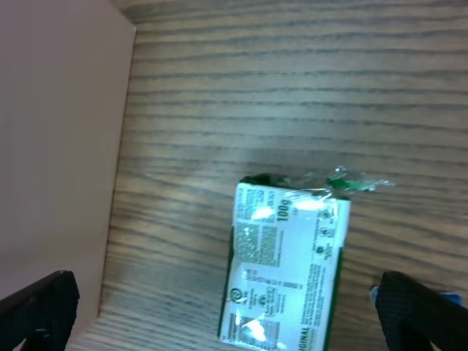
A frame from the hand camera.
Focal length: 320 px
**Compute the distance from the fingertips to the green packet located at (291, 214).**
About 72 mm

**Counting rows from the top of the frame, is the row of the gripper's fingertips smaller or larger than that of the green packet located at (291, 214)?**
Larger

